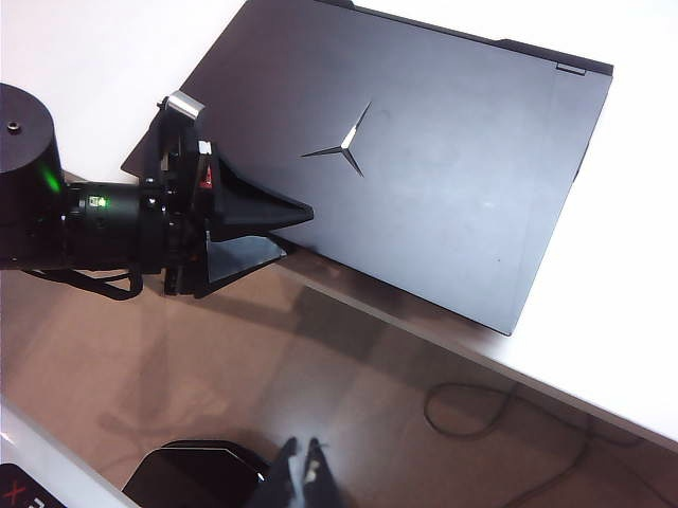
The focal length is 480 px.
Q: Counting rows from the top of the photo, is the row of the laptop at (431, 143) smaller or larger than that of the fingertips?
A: smaller
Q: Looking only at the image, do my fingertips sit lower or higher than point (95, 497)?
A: higher
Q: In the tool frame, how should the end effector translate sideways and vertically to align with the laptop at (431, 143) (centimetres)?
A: right: 7.5 centimetres and down: 5.2 centimetres
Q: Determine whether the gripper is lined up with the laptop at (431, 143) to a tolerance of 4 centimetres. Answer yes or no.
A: no
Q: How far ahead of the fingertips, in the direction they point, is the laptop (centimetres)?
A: around 33.2 centimetres
